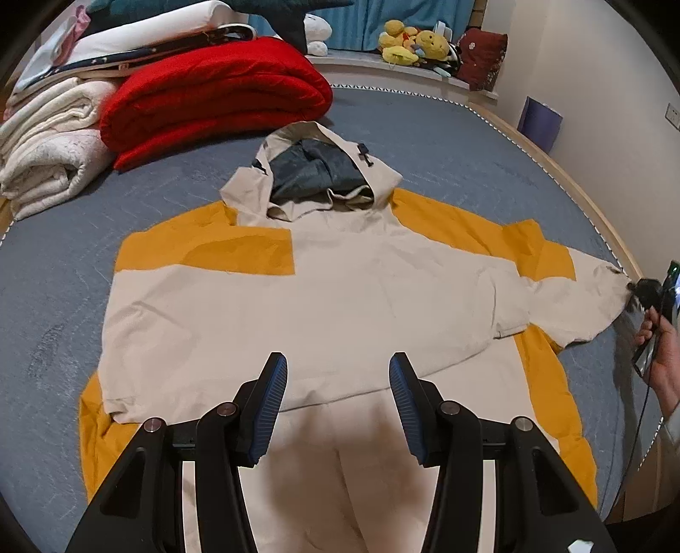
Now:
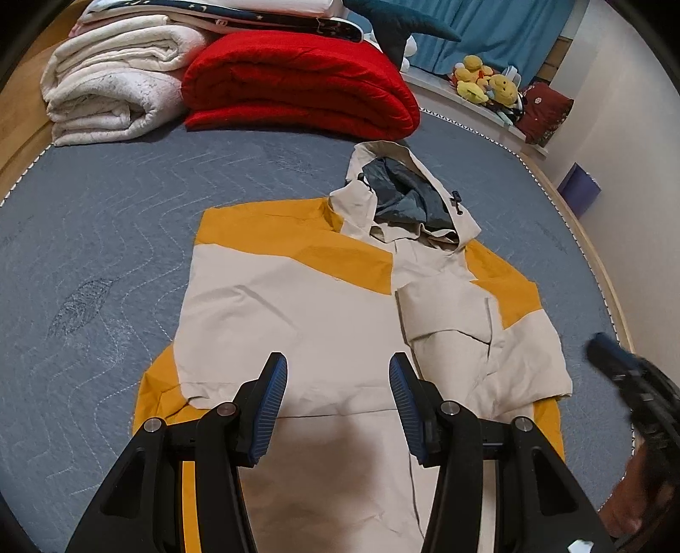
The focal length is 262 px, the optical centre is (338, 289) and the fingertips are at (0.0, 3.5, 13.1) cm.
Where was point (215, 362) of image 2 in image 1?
[126, 377]
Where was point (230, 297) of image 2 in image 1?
[131, 314]
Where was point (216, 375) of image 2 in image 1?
[129, 389]
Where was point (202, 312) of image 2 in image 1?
[112, 334]
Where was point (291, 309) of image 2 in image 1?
[182, 314]
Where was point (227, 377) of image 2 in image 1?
[136, 390]
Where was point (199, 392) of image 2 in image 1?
[118, 408]
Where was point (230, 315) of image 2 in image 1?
[132, 332]
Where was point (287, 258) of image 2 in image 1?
[176, 265]
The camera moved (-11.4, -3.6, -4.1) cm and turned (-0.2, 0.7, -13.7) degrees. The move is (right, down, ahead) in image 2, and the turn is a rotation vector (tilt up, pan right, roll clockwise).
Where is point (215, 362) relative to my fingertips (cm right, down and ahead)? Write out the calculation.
Match in image 1: (126, 377)
Lens distortion: too large to triangulate
Depth ≈ 22.5 cm
Right of the camera ≈ -11.8 cm
Down from the camera ≈ 7.0 cm
From the fingertips = (right, down, depth) − fingertips = (-11.8, 7.0, 22.5) − (0.0, 3.5, 13.1) = (-11.8, 3.5, 9.4) cm
Is that point where the fingertips would close? no
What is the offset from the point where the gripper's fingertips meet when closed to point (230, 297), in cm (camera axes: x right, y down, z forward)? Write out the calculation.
Match in image 1: (131, 314)
Lens distortion: too large to triangulate
Depth ≈ 26.6 cm
Right of the camera ≈ -11.7 cm
Down from the camera ≈ 0.8 cm
From the fingertips = (right, down, depth) − fingertips = (-11.7, 0.8, 26.6) − (0.0, 3.5, 13.1) = (-11.7, -2.7, 13.5) cm
Is that point where the fingertips would close? no
